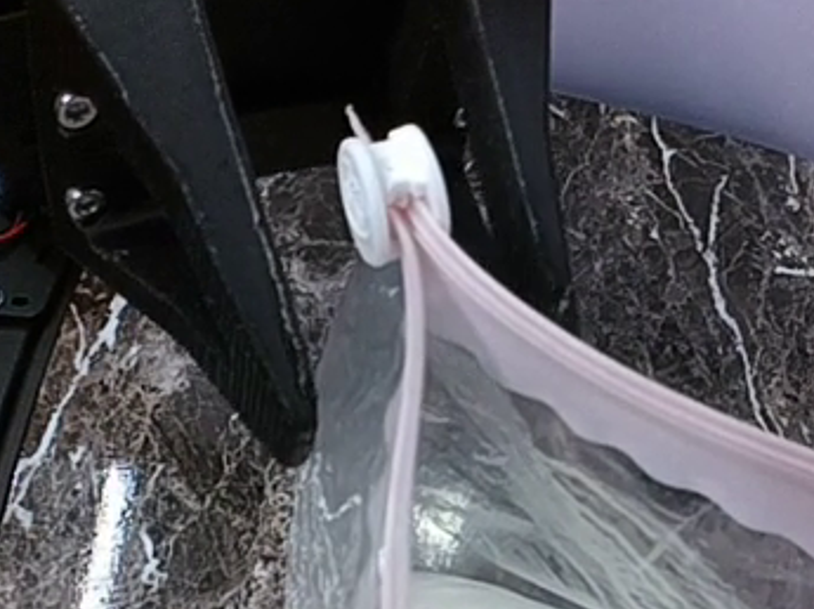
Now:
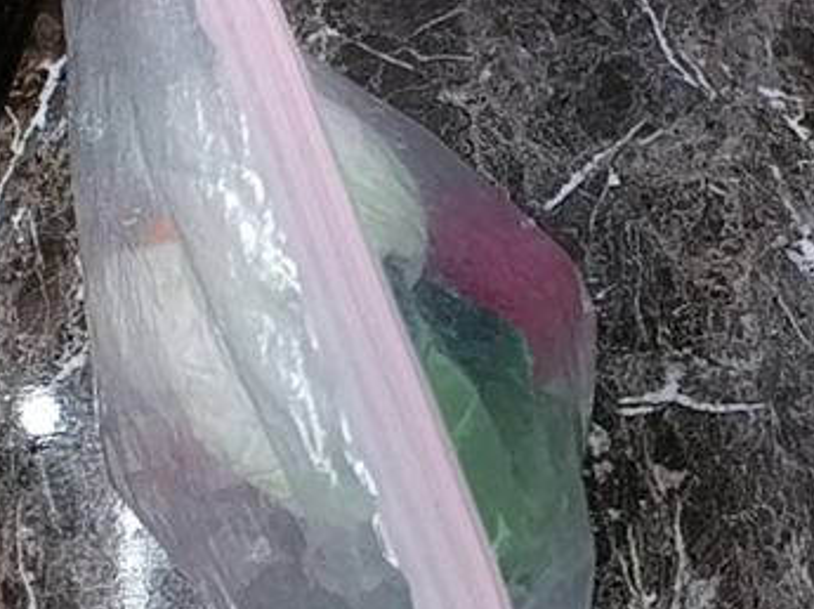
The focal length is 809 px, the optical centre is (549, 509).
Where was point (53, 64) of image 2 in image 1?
hidden
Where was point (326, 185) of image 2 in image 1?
moved
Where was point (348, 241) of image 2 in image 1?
moved
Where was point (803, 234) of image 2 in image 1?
out of view
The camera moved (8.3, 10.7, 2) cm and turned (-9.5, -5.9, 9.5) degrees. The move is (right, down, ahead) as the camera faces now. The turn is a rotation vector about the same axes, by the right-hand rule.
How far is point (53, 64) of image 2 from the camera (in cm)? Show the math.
Same point in image 1: hidden, so can't triangulate
Estimated depth ≈ 38.2 cm
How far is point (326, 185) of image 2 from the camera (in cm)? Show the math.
Same point in image 1: it moved, so can't triangulate
Estimated depth ≈ 8.5 cm
